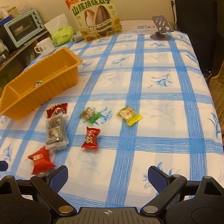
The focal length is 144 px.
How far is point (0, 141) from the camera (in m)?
0.340
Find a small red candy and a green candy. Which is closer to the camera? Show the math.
Small red candy: pixel (91, 138), depth ≈ 23.9 cm
Green candy: pixel (89, 114), depth ≈ 27.5 cm
Depths: 23.9 < 27.5
Answer: small red candy
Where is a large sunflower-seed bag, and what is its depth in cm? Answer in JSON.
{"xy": [96, 19], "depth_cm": 48.6}
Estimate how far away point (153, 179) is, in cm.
11.5
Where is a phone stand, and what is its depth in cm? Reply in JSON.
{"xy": [161, 28], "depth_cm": 39.8}
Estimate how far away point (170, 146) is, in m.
0.212
